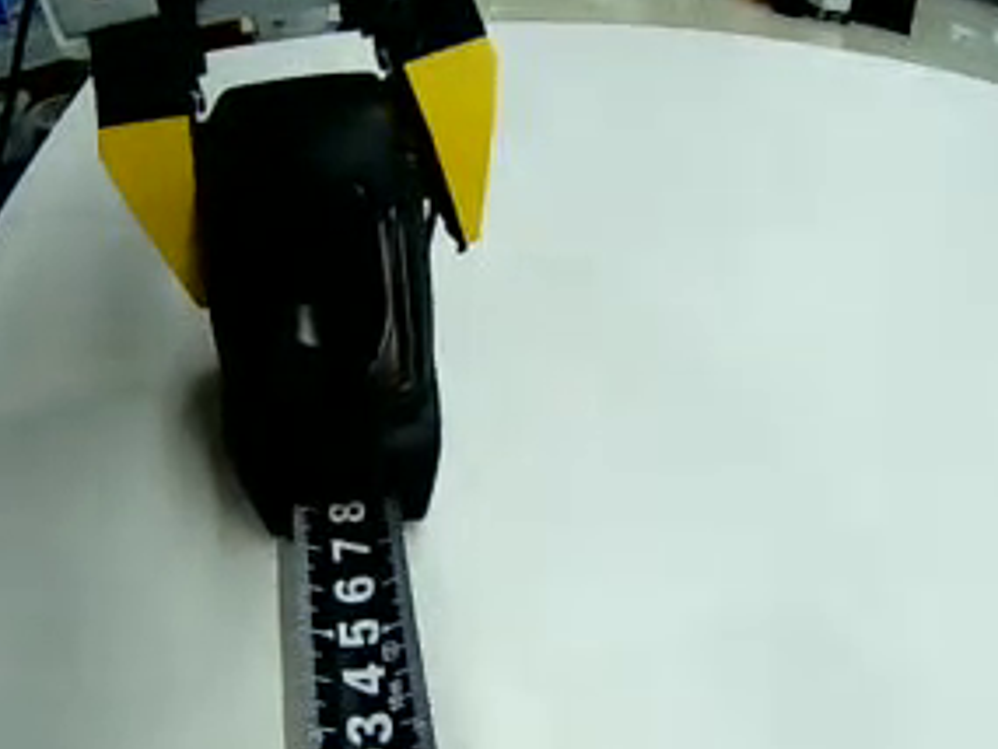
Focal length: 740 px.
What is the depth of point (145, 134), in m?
0.141
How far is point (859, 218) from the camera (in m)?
0.270
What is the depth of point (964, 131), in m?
0.376
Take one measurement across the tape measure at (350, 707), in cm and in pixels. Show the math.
Physical span ~ 2.5 cm
Endpoints: (295, 716), (426, 695)
Span in pixels = sqrt((426 - 295)**2 + (716 - 695)**2) = 133 px
